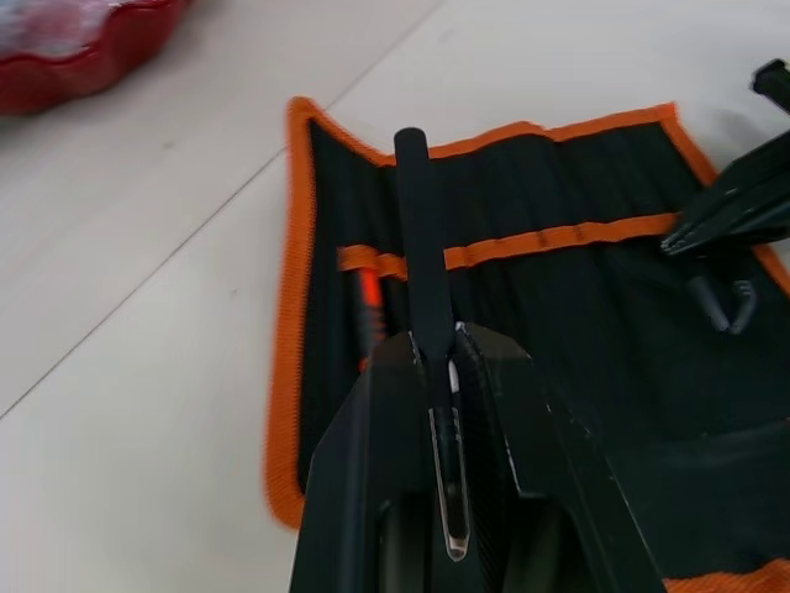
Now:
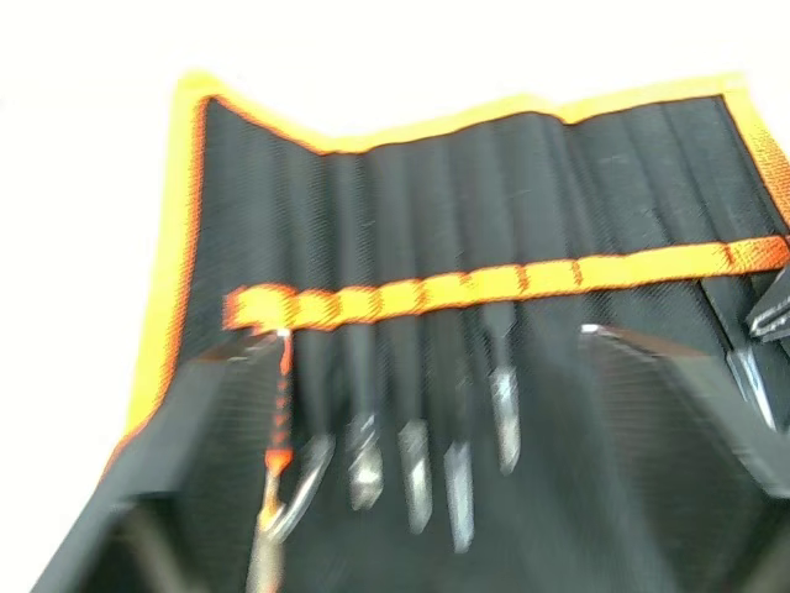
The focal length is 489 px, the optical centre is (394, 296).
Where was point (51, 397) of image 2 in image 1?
[175, 226]
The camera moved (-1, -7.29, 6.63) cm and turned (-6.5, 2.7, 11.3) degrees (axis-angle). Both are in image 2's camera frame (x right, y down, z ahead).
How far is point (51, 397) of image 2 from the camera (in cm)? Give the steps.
Same point in image 1: (175, 226)
Lens distortion: small
Corrected for the turn = (175, 226) rotated by (6.5, -2.7, -11.3) degrees = (127, 215)
Disparity in y = 215 - 397 = -182 px
Pixels from centre = 215 - 296 = -81 px
Depth = (focal length * move down - pixels from centre * move ahead) / disparity = (489 * (-7.29) - (-81) * 6.63) / (-182) = (-3564.81 - (-537.03)) / (-182) = -3027.78 / (-182) = 16.6 cm
